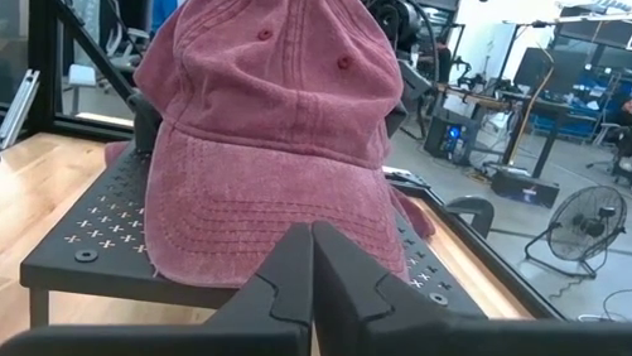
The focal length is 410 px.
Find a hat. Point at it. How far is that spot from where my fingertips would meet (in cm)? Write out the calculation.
Where the fingertips would meet: pixel (310, 239), depth ≈ 10.9 cm
Hat: pixel (268, 76), depth ≈ 22.6 cm
Forward = object depth - fingertip depth = 22.6 - 10.9 = 11.7 cm
Right of the fingertips ≈ -1.2 cm
Down from the fingertips ≈ -7.0 cm
Total distance = sqrt(forward^2 + right^2 + down^2) = sqrt(11.7^2 + (-1.2)^2 + (-7.0)^2) = 13.7 cm
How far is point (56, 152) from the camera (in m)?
0.653
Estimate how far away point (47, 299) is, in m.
0.177
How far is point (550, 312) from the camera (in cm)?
45.0
